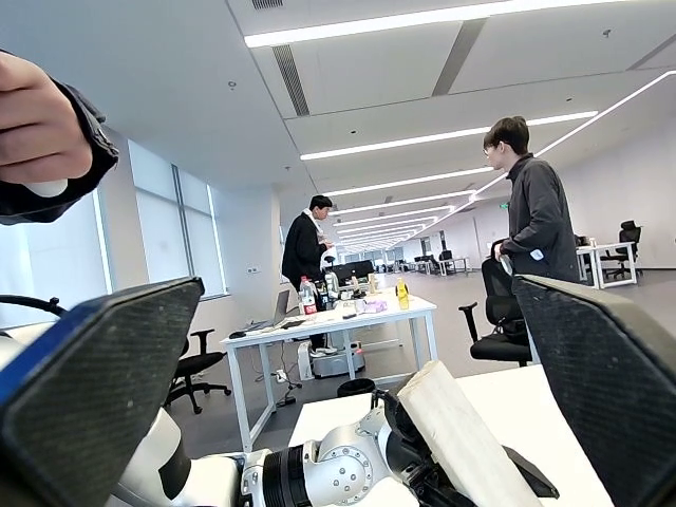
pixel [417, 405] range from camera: 8.2 inches.
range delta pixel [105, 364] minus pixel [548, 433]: -18.9 inches.
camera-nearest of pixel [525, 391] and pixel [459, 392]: Pixel [459, 392].
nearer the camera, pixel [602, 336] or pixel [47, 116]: Pixel [602, 336].
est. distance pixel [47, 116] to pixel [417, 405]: 10.8 inches.
